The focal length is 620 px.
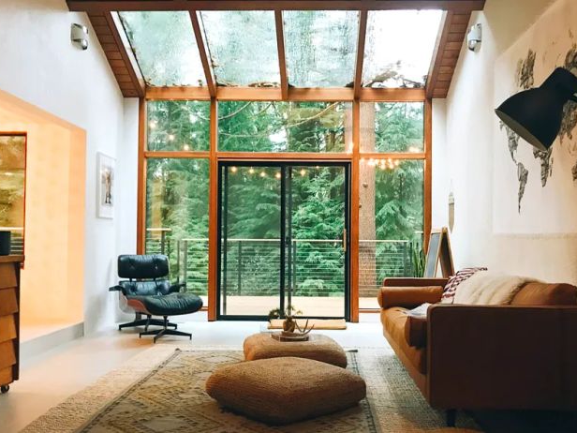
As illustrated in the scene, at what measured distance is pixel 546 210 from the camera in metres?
4.04

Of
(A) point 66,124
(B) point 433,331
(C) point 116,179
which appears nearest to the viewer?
(B) point 433,331

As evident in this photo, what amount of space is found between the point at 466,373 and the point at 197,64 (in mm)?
5051

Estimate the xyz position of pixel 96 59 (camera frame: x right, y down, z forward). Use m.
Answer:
(-2.03, -1.65, 6.51)

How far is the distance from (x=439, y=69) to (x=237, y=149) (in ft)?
8.16

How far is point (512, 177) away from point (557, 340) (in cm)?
192

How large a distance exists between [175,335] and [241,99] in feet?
9.47

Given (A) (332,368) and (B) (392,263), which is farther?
(B) (392,263)

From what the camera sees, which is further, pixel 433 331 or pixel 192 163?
pixel 192 163

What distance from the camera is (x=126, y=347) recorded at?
5563 millimetres

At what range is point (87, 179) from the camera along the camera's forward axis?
6.25 meters

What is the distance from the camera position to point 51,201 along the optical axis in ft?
20.7

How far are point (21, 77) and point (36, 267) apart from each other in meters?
2.32

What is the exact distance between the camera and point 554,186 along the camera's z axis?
12.9ft

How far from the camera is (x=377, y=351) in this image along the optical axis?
544cm

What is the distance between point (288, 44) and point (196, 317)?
3.33 metres

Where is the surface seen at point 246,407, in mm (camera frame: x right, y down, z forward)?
(-224, 1023, 3328)

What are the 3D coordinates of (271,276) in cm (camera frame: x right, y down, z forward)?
(-21, 72, 738)

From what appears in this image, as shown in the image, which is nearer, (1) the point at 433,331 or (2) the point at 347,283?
(1) the point at 433,331

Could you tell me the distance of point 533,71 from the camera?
4.38m

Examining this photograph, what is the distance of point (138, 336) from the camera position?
6.12m

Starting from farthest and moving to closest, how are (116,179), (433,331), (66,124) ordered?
(116,179) → (66,124) → (433,331)

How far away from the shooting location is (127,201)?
7392mm
